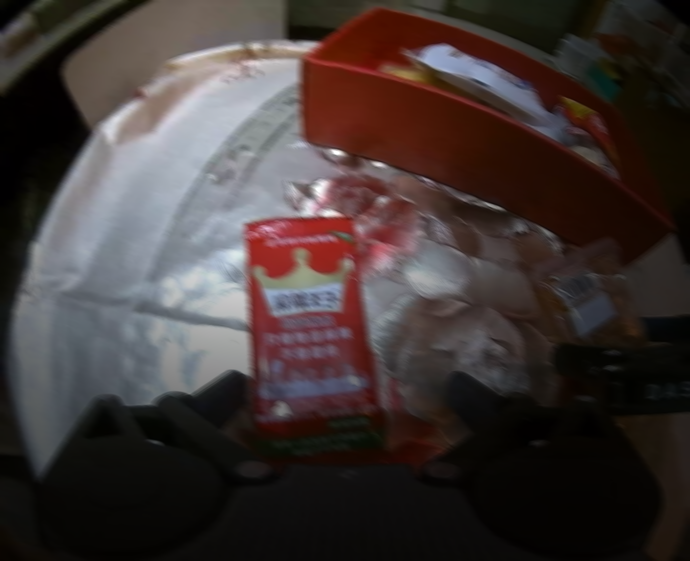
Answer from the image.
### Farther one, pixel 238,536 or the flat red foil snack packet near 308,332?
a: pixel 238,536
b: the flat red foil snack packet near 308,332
b

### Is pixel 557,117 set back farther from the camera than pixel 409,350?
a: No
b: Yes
b

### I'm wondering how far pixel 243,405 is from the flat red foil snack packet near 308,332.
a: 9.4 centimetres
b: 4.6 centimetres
b

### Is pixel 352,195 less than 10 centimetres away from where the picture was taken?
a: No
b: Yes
a

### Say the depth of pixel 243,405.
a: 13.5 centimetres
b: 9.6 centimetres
a

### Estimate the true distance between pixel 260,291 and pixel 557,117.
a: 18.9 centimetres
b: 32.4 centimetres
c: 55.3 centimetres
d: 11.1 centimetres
b

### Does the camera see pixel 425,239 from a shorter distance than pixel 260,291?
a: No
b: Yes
a

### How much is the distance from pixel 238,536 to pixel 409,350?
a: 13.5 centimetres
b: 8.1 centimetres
a

